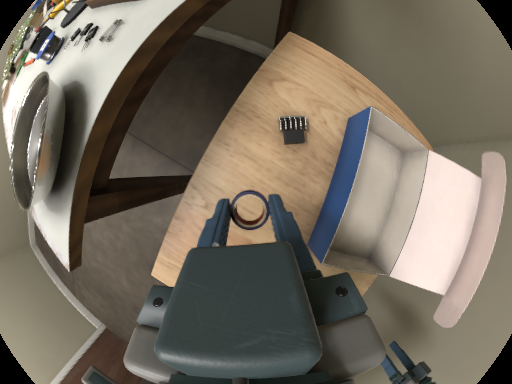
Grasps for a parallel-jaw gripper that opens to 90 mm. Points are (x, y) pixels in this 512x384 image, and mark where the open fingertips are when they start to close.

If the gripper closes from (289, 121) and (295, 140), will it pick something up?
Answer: No

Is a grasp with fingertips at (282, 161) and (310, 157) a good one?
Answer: No

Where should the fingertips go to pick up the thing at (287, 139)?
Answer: [[271, 131], [311, 130]]

